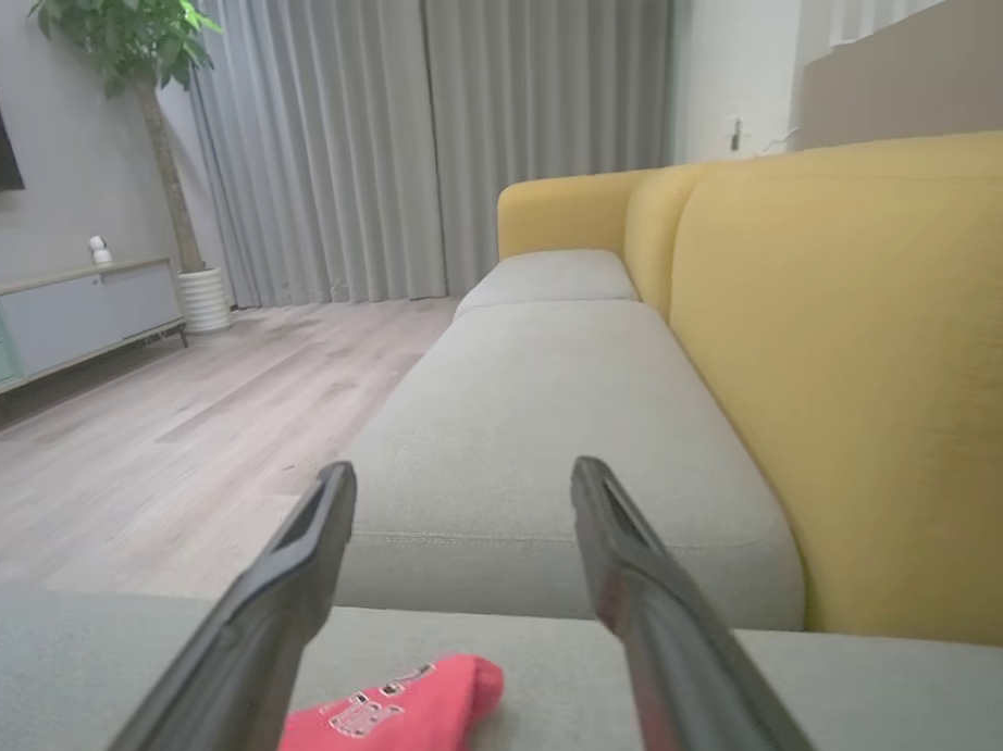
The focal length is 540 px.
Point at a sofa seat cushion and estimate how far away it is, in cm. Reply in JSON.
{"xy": [549, 382], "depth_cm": 86.6}
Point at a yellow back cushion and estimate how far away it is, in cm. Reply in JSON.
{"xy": [913, 313], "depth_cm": 40.2}
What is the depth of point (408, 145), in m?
3.428
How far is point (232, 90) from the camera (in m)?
3.474
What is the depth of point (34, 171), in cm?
247.0
